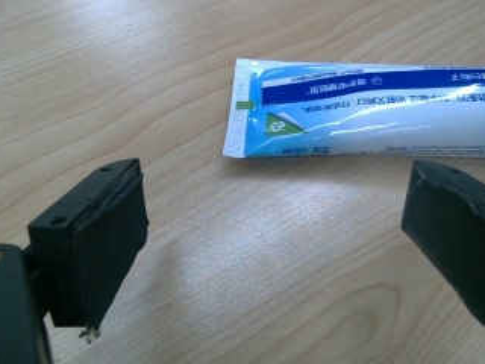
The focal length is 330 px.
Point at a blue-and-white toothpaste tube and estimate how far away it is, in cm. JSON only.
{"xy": [314, 109], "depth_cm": 13.6}
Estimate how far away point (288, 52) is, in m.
0.179
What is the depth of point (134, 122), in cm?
15.1
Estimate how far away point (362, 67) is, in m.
0.143
